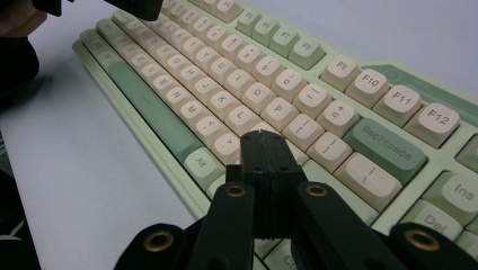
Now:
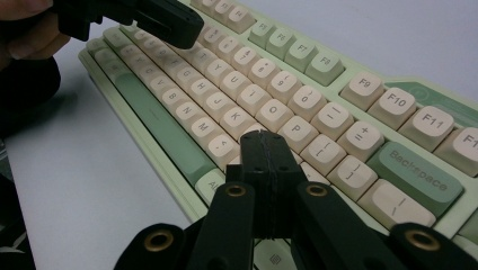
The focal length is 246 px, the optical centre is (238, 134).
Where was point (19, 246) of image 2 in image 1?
[17, 234]
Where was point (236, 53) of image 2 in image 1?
[223, 41]
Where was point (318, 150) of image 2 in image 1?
[298, 127]
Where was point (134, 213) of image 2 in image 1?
[127, 192]
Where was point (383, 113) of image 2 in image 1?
[358, 92]
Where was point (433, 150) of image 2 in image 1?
[403, 125]
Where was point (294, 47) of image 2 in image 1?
[278, 34]
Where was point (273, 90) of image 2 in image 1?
[257, 74]
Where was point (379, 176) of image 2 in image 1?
[353, 149]
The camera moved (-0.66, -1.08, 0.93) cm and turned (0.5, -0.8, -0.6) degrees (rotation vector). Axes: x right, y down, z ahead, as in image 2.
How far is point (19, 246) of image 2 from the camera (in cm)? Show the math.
Same point in image 1: (17, 234)
Lens distortion: small
Corrected for the turn = (17, 234) rotated by (-0.5, 0.8, 0.6) degrees = (21, 233)
Shift in y = 233 - 246 = -13 px
Pixels from centre = 233 - 134 = 99 px
Depth = (focal length * move down - pixels from centre * move ahead) / shift = (246 * (-1.08) - 99 * 0.93) / (-13) = (-265.68 - 92.07) / (-13) = -357.75 / (-13) = 27.5 cm
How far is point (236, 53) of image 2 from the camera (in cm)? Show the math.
Same point in image 1: (223, 41)
Lens distortion: small
Corrected for the turn = (223, 41) rotated by (-0.5, 0.8, 0.6) degrees = (227, 43)
Shift in y = 43 - 53 = -10 px
Pixels from centre = 43 - 134 = -91 px
Depth = (focal length * move down - pixels from centre * move ahead) / shift = (246 * (-1.08) - (-91) * 0.93) / (-10) = (-265.68 - (-84.63)) / (-10) = -181.05 / (-10) = 18.1 cm
